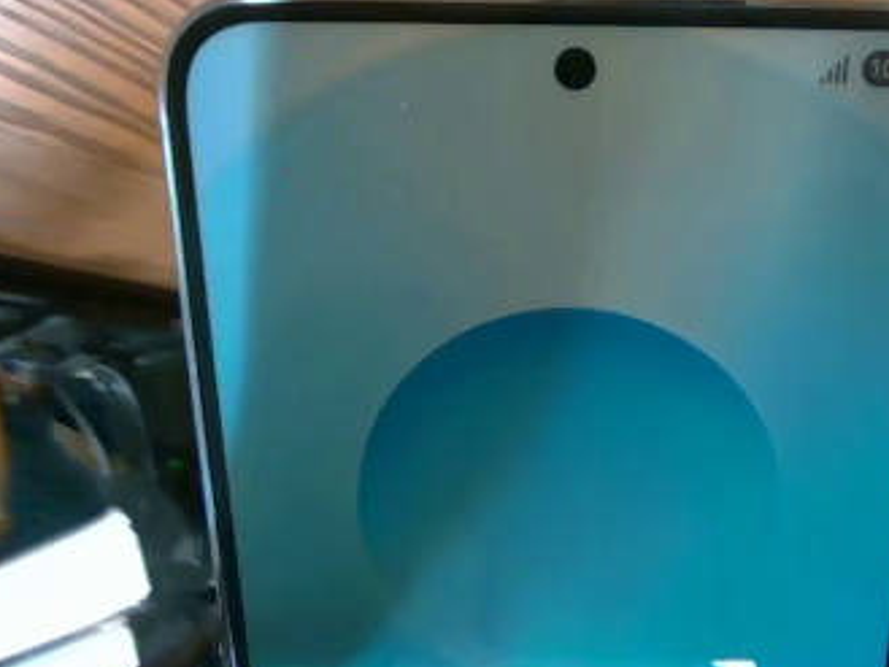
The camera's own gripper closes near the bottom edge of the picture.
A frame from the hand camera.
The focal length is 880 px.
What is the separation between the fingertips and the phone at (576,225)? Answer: roughly 1.9 in
